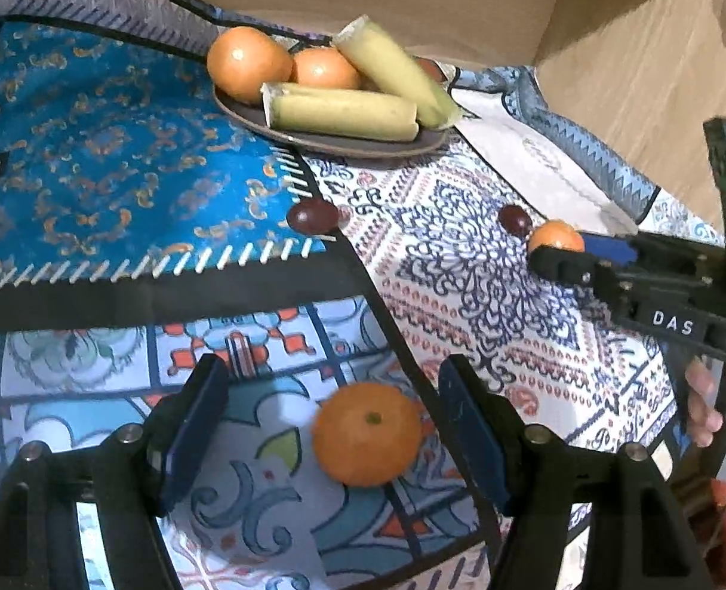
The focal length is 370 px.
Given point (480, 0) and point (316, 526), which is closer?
point (316, 526)

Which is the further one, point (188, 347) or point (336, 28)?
point (336, 28)

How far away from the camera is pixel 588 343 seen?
173mm

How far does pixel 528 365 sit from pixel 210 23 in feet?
1.187

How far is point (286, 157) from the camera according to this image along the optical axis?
0.731ft

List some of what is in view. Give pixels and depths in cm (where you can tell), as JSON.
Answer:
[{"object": "dark date", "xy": [312, 216], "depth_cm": 17.7}, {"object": "mandarin", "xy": [366, 433], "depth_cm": 9.7}, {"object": "patchwork cloth", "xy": [108, 167], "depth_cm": 17.8}, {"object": "dark plate", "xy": [335, 143]}]

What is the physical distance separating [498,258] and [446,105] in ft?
0.437

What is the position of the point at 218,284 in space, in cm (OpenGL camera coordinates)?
(-6.2, 0.4, -14.8)

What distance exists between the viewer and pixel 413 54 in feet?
1.252

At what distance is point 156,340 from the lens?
0.395 ft

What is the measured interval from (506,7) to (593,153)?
22.4cm

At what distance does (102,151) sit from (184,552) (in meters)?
0.228

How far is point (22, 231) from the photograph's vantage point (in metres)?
0.129

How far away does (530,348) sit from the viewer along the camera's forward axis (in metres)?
0.164

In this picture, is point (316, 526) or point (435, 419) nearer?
point (316, 526)

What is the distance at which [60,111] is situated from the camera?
17.7 centimetres

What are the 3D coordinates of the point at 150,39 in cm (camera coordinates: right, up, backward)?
(-15.7, 19.0, -19.1)

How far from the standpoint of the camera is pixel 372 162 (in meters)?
0.244
